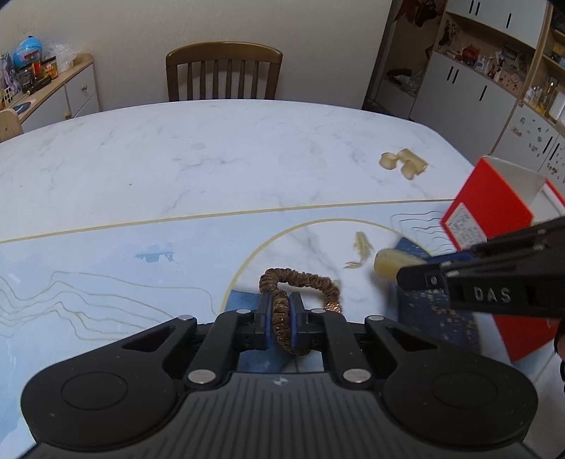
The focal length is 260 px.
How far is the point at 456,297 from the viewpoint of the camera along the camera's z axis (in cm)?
10.8

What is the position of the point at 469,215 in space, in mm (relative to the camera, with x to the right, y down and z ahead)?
(218, -23, 248)

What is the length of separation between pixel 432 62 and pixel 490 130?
88.1cm

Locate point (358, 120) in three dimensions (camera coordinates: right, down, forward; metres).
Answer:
(0.153, -0.223, 0.466)

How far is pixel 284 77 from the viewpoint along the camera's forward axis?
3.374ft

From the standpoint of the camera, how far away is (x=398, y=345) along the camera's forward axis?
0.071 m

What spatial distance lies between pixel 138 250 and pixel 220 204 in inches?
3.72

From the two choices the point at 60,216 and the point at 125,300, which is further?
the point at 60,216

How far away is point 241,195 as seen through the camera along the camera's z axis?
0.904 feet

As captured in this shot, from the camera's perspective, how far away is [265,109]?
432 millimetres

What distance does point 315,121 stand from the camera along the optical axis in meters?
0.426

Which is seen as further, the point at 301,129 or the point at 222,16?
the point at 222,16

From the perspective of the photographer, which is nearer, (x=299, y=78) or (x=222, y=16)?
(x=222, y=16)

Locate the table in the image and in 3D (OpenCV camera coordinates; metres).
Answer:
(212,159), at (-0.083, -0.094, 0.311)

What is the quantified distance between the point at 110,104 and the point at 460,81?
245.6 centimetres

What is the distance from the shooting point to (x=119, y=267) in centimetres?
19.7

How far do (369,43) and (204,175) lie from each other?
1193 mm

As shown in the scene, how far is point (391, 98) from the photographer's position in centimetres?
244.7
